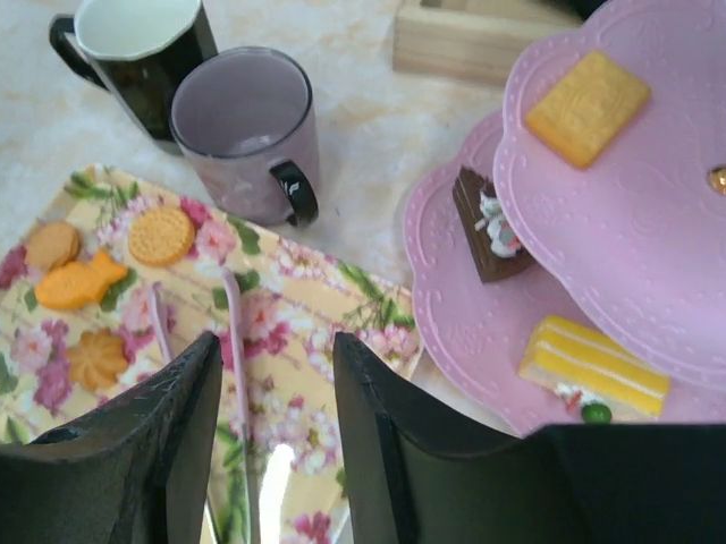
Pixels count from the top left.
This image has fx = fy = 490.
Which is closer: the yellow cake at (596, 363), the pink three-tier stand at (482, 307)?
yellow cake

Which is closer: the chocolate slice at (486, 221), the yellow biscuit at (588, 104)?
yellow biscuit

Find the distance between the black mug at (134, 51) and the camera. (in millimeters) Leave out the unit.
288

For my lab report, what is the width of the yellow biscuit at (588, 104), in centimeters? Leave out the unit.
3.5

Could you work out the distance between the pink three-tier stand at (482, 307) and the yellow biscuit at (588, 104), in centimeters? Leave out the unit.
13.0

